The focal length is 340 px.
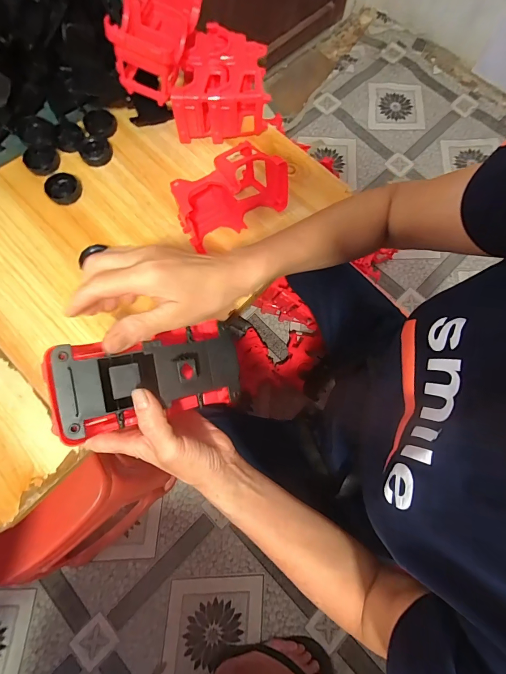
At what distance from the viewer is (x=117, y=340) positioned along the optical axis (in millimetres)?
246

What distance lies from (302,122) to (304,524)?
1.32 meters

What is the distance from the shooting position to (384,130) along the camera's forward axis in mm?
1268

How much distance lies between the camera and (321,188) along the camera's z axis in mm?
526

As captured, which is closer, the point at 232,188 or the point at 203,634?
the point at 232,188

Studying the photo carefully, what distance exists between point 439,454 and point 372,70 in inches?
63.87

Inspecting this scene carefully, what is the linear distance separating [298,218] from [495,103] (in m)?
1.42

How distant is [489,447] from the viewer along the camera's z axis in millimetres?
193

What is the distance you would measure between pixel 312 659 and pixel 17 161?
1131mm

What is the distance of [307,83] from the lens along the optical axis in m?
1.35

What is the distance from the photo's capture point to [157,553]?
2.741 ft

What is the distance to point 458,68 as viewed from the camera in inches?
53.60

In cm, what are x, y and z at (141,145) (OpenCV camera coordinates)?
(-17.5, -30.1, 52.9)

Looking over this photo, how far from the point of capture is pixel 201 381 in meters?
0.30

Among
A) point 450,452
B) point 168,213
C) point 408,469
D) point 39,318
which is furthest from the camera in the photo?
point 168,213

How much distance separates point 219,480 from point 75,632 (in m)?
0.83

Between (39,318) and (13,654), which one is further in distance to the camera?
(13,654)

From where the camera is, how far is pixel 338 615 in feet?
1.03

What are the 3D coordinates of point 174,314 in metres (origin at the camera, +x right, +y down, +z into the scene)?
(-0.061, -0.017, 0.264)

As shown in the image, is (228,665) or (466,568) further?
(228,665)

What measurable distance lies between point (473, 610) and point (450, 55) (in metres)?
1.88

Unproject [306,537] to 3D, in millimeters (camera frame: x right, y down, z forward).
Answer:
(51, 193, 324)

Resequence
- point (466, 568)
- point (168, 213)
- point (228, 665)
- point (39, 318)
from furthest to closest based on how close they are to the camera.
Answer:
point (228, 665), point (168, 213), point (39, 318), point (466, 568)
